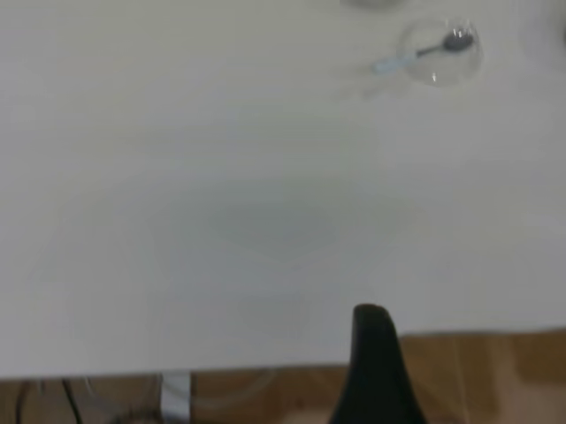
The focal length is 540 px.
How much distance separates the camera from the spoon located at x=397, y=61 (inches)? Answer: 22.6
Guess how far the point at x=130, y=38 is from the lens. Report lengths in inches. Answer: 23.1
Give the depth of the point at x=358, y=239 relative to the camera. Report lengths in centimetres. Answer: 50.3
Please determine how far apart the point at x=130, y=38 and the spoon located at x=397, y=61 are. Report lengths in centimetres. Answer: 28.7
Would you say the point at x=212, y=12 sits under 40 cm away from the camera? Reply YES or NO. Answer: NO
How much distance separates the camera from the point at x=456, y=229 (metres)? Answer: 0.508
